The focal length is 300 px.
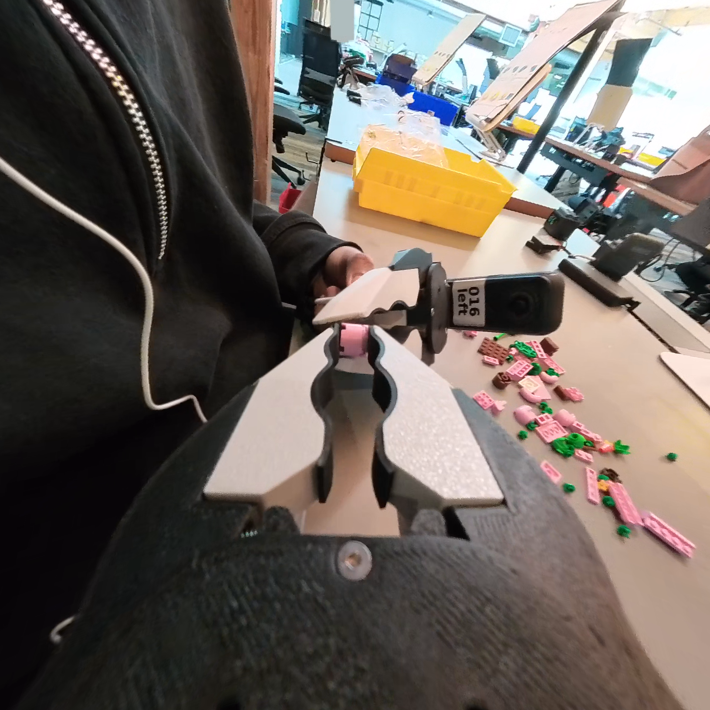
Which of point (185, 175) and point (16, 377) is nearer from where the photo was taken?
point (16, 377)

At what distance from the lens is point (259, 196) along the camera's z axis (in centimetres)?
183.1

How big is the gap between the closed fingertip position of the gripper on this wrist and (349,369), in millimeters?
27

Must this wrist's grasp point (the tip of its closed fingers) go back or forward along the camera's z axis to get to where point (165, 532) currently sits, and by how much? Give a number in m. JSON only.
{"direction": "back", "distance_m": 0.095}

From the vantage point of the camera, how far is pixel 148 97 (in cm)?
12.1

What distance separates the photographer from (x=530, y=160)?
4.891ft

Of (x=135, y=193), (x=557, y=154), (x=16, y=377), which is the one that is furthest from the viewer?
(x=557, y=154)

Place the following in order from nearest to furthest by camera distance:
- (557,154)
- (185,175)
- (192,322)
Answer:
1. (185,175)
2. (192,322)
3. (557,154)

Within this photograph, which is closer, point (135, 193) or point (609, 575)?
point (135, 193)

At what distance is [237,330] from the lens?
0.248 metres

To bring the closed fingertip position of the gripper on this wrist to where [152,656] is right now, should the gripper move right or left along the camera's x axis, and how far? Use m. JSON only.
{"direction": "left", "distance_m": 0.027}

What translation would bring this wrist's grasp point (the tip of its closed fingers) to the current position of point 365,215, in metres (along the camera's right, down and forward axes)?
(0.019, -0.245, 0.403)

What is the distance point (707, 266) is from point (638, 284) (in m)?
1.608

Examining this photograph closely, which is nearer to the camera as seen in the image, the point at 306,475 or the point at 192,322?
the point at 306,475

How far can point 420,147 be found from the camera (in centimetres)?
62.8

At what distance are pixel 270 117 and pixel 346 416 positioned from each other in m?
1.997

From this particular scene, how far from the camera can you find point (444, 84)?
486.5 cm

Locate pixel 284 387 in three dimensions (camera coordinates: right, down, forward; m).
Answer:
(-0.022, 0.010, 0.094)

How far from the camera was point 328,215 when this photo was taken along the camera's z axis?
1.700 feet

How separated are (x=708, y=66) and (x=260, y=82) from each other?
6.410m

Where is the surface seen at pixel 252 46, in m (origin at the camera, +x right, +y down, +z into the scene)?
(-0.485, -1.455, 1.404)

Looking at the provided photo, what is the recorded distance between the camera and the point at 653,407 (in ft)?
1.173

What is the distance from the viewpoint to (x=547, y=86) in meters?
4.824

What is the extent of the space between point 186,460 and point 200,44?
0.858 ft

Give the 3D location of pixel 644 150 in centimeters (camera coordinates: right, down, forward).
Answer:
(450.2, -318.1, 462.9)

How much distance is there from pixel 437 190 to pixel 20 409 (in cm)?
61.1

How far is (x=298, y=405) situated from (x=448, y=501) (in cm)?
4.6
